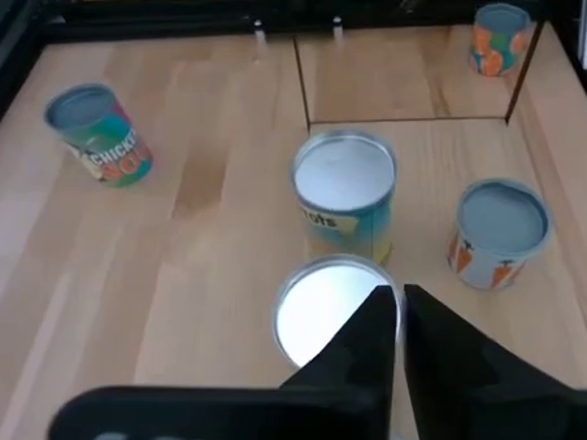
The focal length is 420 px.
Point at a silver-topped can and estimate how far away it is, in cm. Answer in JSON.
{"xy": [503, 221], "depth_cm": 29.9}
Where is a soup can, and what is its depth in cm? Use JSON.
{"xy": [85, 114], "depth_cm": 40.0}
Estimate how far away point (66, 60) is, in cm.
58.0
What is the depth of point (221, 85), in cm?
53.9
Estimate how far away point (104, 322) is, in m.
0.369
